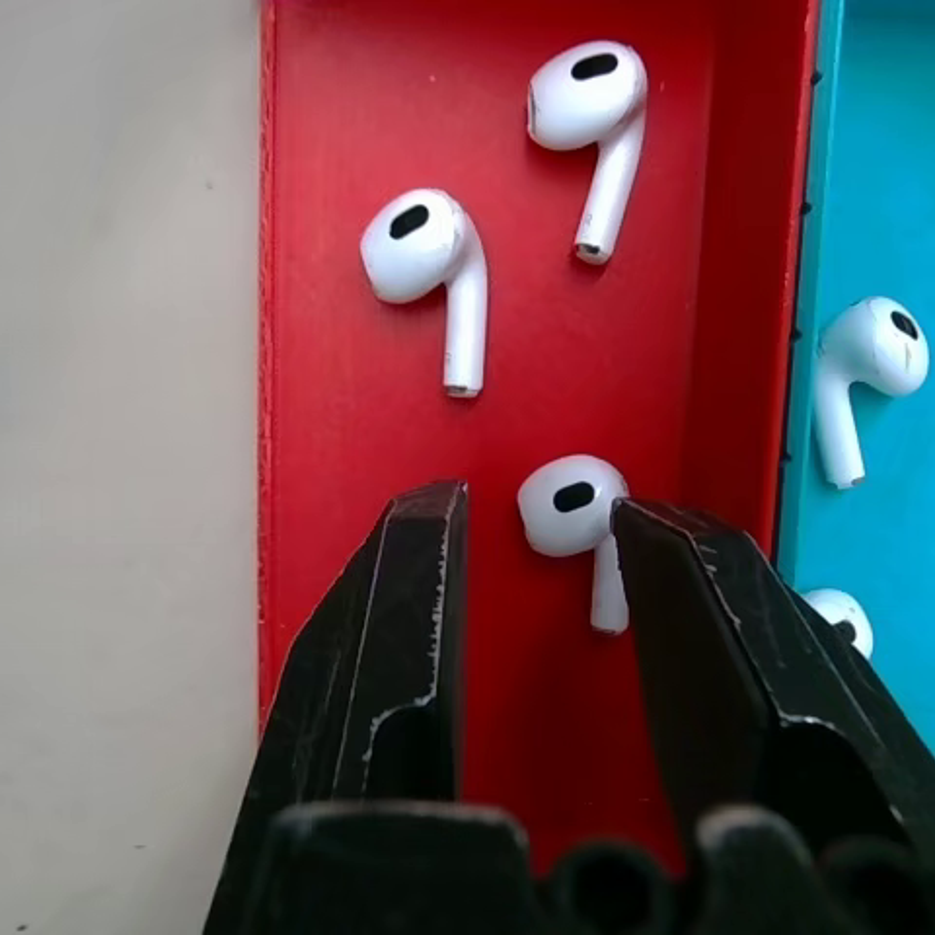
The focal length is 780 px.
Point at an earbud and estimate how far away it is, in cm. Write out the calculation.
Position in the image: (423, 244)
Edge pixels: (386, 205), (484, 341)
Span in the image = √((484 − 386)² + (341 − 205)²) = 168 px
True span ≈ 2.7 cm
Distance from the camera = focal length × true span / span in the image = 780 × 2.7 / 168 = 12.5 cm
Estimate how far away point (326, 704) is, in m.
0.06
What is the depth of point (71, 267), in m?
0.12
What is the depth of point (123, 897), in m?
0.13
